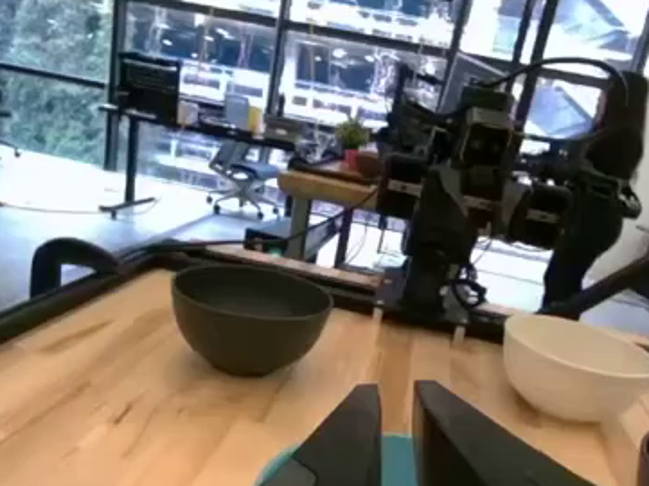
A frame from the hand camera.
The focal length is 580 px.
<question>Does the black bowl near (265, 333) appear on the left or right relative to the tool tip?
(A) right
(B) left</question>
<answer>(B)</answer>
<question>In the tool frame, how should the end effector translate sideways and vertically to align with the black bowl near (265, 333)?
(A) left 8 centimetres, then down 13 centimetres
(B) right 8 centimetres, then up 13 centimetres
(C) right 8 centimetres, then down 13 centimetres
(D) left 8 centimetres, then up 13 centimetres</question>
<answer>(A)</answer>
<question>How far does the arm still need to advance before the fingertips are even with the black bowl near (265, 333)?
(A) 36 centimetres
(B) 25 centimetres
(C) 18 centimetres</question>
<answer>(A)</answer>
